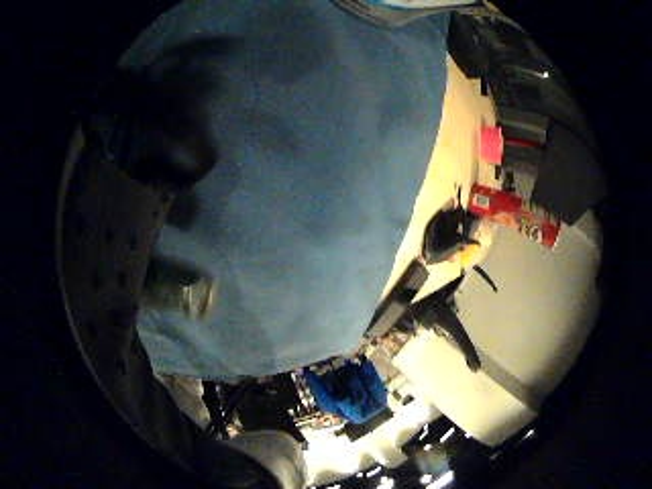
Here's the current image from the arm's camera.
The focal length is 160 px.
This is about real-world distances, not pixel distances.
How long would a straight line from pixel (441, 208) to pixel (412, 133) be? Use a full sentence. Pixel (441, 208) and pixel (412, 133) sit about 14 centimeters from each other.
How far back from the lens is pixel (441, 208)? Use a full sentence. In camera coordinates, pixel (441, 208) has a depth of 19 centimeters.
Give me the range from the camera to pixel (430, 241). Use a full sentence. Pixel (430, 241) has a depth from the camera of 18 centimeters.
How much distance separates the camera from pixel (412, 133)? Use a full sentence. From where the picture was taken, pixel (412, 133) is about 10 centimeters away.
